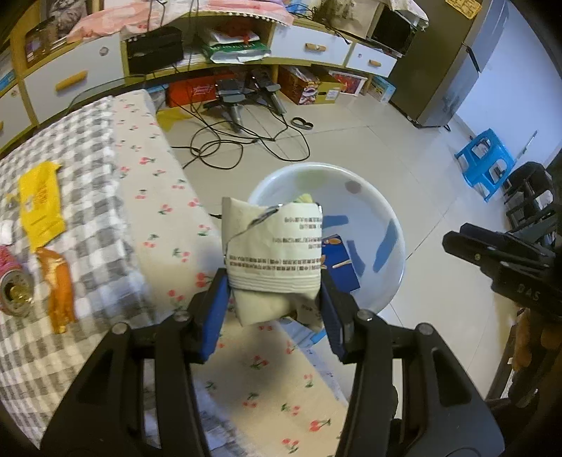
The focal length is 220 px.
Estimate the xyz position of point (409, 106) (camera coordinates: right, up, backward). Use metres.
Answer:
(0.996, 0.832, -1.172)

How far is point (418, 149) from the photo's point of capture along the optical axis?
101.2 cm

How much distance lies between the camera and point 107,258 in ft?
0.45

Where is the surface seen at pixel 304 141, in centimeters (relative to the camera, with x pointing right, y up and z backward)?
(11.7, 29.4, -75.6)

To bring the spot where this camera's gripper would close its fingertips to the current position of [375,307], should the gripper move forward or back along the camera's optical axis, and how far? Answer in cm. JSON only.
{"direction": "forward", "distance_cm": 4.6}

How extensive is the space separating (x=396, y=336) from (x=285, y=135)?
0.78m

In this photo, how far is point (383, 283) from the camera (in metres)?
0.21

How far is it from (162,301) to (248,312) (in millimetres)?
79

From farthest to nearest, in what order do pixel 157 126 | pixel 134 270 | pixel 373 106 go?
pixel 373 106 → pixel 157 126 → pixel 134 270

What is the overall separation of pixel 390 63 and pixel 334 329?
1531mm

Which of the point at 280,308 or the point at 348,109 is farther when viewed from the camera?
the point at 348,109

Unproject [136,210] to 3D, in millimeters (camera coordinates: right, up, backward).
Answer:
(-125, 10, -170)

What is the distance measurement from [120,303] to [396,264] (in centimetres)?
26.4

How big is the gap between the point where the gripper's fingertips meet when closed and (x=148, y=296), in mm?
94

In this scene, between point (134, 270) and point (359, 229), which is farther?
point (359, 229)

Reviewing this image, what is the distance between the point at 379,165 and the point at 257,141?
1.657ft

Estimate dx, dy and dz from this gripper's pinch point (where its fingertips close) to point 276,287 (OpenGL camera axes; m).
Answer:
(0.002, 0.004, 0.033)

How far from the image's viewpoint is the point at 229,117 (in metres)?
0.74

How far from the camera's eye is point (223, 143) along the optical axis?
2.177ft

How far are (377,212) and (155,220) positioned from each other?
0.25m

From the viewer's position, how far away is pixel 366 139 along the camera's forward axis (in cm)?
88.2

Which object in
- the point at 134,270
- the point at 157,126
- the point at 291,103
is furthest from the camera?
the point at 291,103

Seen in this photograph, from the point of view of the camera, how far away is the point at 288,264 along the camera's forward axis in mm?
96

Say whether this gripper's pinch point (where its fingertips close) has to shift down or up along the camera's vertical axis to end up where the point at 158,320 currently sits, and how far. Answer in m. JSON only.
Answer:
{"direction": "down", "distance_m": 0.037}

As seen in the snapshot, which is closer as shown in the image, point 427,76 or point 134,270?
point 134,270

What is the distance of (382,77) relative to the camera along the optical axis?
119.4cm

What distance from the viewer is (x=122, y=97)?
0.25 metres
